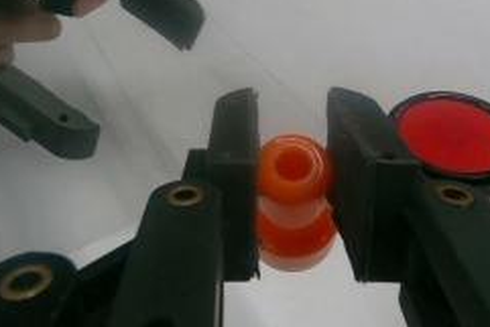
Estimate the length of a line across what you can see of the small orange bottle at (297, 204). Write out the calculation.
True span ≈ 3.0 cm
Opposite edges: (297, 135), (297, 269)
Span in pixels = 269 - 135 = 134 px
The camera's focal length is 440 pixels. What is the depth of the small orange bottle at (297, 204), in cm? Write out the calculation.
Depth = focal length · true span / span in pixels = 440 · 3.0 / 134 = 9.9 cm
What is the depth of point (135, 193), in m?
0.234
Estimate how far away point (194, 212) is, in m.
0.066
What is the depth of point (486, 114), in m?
0.239
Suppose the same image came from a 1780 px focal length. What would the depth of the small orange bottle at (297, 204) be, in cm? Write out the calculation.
Depth = focal length · true span / span in pixels = 1780 · 3.0 / 134 = 39.9 cm
